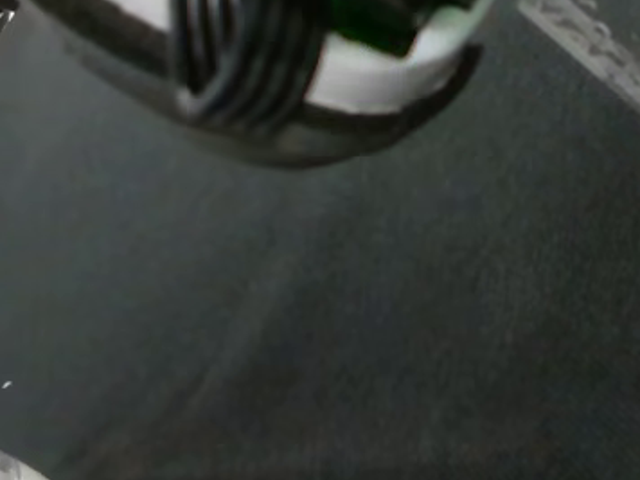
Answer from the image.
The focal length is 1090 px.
**Question:** How far from the camera would you say point x=288, y=236 is?
**Answer:** 22.7 cm

**Question:** Distance from camera to point x=83, y=87: does it exceed 30 cm?
**Answer:** Yes

**Question:** In terms of distance from the camera, by what margin does point x=173, y=216 exceed point x=319, y=243?
**Answer:** 6.9 cm

**Question:** Compare the depth of point x=340, y=263 and point x=568, y=124; which is closer to the camera?
**Answer:** Point x=568, y=124

**Question:** For the log: distance between point x=340, y=263 and point x=173, y=216?
**Answer:** 9.1 cm

**Question:** What's the camera's distance to point x=407, y=175?
**Answer:** 20.4 cm

**Question:** Please determine how far apart point x=83, y=87 and point x=319, y=243 are.
**Answer:** 25.6 cm

